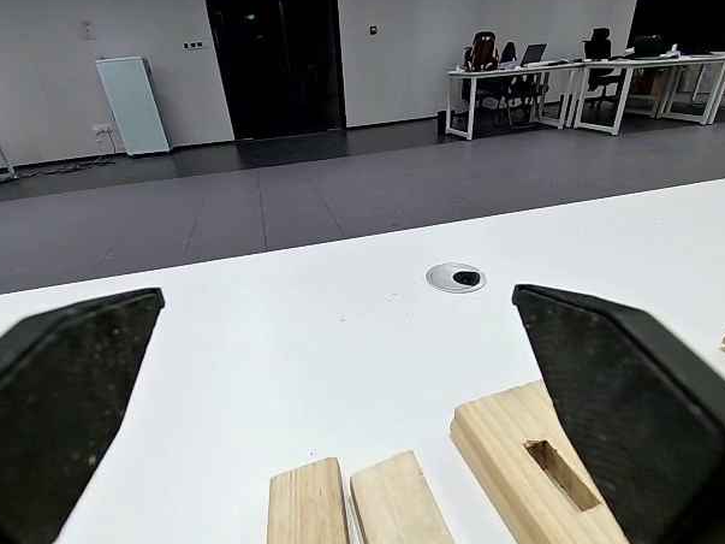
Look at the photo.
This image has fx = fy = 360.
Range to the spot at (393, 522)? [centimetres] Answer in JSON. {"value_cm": 17.0}
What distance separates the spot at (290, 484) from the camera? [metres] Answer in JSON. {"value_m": 0.198}
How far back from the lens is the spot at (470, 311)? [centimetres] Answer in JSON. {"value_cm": 35.8}
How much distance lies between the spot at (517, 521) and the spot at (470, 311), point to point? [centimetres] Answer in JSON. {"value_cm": 20.6}
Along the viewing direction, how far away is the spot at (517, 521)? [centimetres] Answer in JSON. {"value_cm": 17.2}
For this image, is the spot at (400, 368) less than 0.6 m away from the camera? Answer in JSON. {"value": true}
